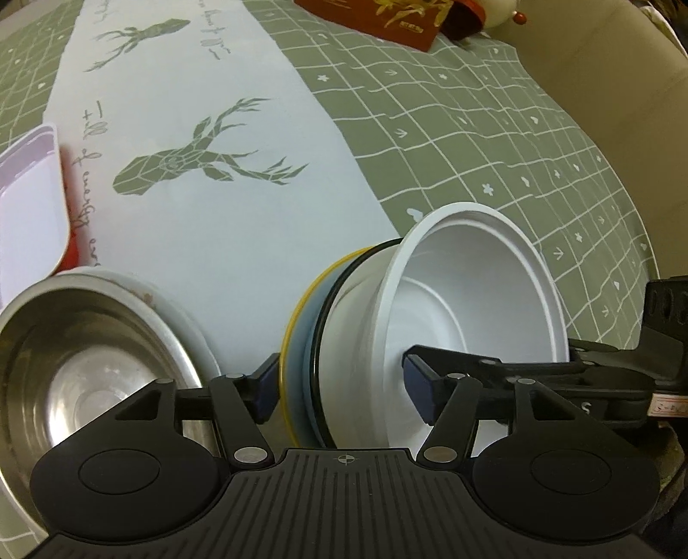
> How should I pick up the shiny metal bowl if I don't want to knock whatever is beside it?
Grasp it by its free rim and lift it straight up slowly.
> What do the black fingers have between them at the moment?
The gripper's fingers are around the side of a stack of nested bowls, with a white one innermost.
> Estimate how far from the lens the steel bowl located at [81, 365] is.
About 15.2 centimetres
> Work out how far the white bowl located at [469, 319] is from pixel [196, 289].
About 17.5 centimetres
> closer to camera: pixel [256, 60] or pixel [462, 363]?
Pixel [462, 363]
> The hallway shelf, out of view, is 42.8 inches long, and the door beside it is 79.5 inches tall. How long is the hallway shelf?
42.8 inches
> The white bowl located at [469, 319] — depth?
About 17.5 centimetres
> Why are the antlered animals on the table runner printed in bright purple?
They're not purple; they're green.
